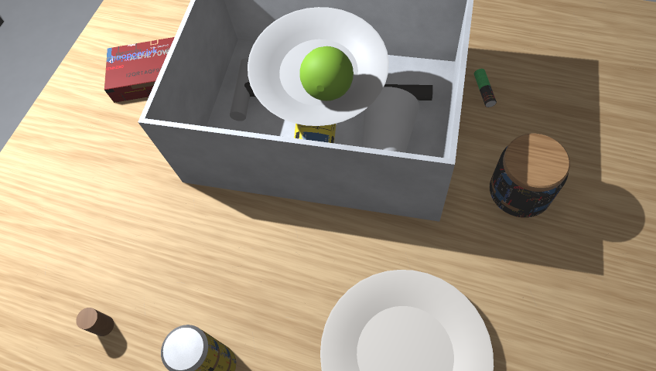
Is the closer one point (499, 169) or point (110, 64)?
point (499, 169)

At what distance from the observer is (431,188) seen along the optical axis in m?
0.661

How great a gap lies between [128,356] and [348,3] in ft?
1.985

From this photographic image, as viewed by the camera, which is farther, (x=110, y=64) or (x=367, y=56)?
(x=110, y=64)

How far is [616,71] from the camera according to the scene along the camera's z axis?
2.747 feet

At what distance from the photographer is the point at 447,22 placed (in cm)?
79.6

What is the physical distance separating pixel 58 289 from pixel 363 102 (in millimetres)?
516

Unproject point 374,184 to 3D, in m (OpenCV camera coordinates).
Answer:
(0.061, -0.002, 0.684)

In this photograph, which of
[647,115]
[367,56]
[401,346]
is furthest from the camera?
[647,115]

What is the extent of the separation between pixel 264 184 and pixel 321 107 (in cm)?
14.0

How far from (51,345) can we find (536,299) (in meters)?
0.663

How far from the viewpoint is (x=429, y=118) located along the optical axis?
2.706ft

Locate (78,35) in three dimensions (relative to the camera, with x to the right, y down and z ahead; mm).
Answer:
(-1042, -628, 2163)

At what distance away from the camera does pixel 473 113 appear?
82.6 centimetres

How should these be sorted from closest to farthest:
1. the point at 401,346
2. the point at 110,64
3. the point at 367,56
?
the point at 401,346 → the point at 367,56 → the point at 110,64

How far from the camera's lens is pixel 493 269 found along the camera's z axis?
710 mm

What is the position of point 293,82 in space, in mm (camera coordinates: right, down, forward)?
(-49, -148, 740)

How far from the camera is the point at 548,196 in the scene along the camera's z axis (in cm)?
67.7

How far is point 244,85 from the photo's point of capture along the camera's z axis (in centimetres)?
85.6

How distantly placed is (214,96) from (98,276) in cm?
33.8

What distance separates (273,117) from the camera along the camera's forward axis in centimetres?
85.3

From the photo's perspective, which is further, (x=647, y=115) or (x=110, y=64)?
(x=110, y=64)

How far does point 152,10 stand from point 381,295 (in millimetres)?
701
